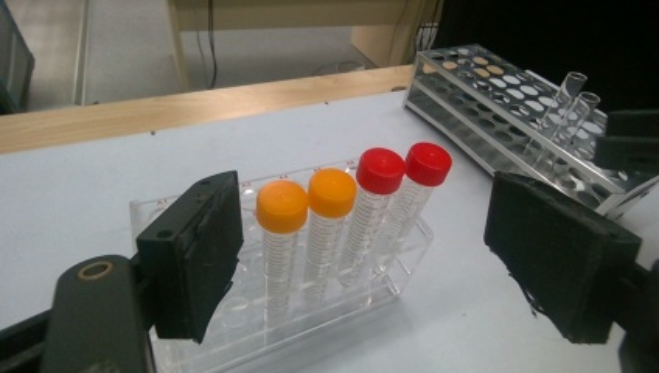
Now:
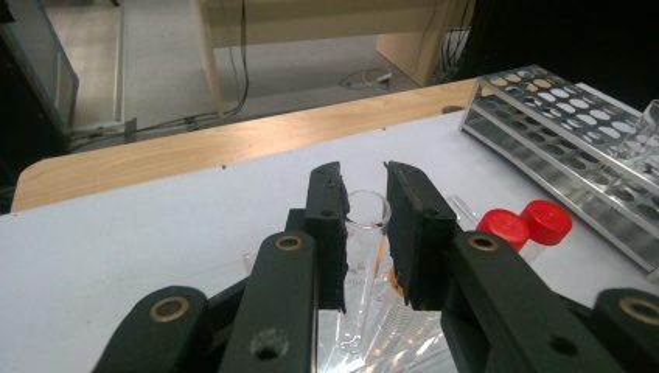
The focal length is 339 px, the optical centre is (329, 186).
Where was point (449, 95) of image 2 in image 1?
[401, 77]
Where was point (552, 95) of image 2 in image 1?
[487, 71]
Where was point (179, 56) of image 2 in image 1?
[147, 41]
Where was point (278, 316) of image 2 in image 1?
on the gripper
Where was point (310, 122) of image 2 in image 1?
[254, 95]
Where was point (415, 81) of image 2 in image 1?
hidden
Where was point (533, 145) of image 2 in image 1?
[467, 119]
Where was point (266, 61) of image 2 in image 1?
[239, 49]
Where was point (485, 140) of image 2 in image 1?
[425, 116]
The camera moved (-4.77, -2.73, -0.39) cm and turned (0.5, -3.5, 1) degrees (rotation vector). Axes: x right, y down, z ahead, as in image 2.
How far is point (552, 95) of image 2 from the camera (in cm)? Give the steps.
In image 1: (487, 71)
Lens distortion: small
With the camera's turn undone = (487, 71) rotated by (-0.5, 3.5, -1) degrees = (510, 68)
Shift in x = 510 − 552 = -42 px
Pixels from centre = 510 − 329 = 181 px
Depth = (focal length × move right − pixels from centre × move ahead) / shift = (339 × (-4.77) − 181 × (-0.39)) / (-42) = (-1617.03 − (-70.59)) / (-42) = -1546.44 / (-42) = 36.8 cm
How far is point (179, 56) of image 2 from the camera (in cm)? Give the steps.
In image 1: (147, 41)
Lens distortion: small
With the camera's turn undone = (147, 41) rotated by (-0.5, 3.5, -1) degrees = (171, 52)
Shift in x = 171 − 179 = -8 px, too small to triangulate
Estimated depth ≈ 207.6 cm
